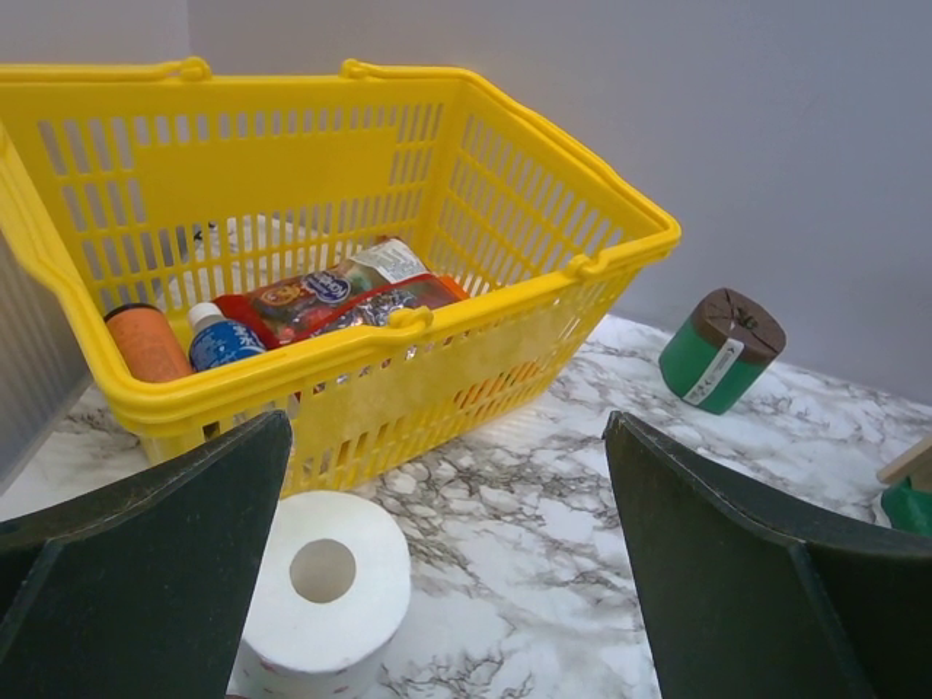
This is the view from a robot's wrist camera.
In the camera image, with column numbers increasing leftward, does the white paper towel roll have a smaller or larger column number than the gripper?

larger

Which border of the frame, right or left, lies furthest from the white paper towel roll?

right

